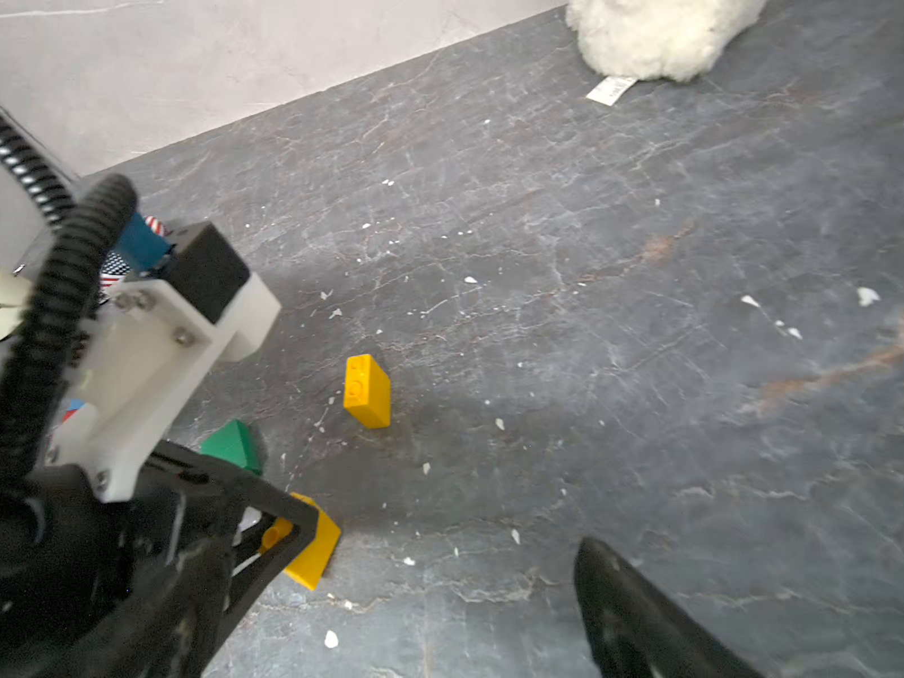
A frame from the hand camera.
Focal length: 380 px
In the camera image, which way should you move to go from the yellow brick at x=365, y=377 toward the green brick at x=229, y=443, right or left? Return JSON.
Answer:
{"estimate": "left"}
Turn the photo upside down with a half-turn. Is the green brick at x=229, y=443 then to the right or left of the yellow brick at x=365, y=377? Return JSON.
Answer:
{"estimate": "right"}
